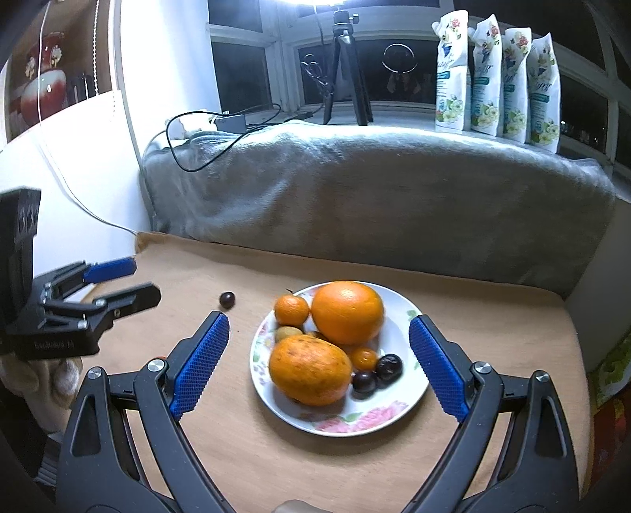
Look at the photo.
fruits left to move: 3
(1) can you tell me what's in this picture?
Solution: a plate of orange and dark fruit sits on a brown surface between gripper fingers with blue pads, with a grey blanket, a tripod and some white pouches by the windows behind.
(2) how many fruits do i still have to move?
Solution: 3 fruits
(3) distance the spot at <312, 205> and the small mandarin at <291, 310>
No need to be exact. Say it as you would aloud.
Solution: five inches
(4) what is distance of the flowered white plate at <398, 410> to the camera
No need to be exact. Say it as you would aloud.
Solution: six inches
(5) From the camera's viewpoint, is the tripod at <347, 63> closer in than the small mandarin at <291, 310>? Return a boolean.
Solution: false
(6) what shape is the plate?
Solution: the plate is round.
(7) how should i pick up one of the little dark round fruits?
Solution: pinch it gently so it doesn't get squashed or roll away.
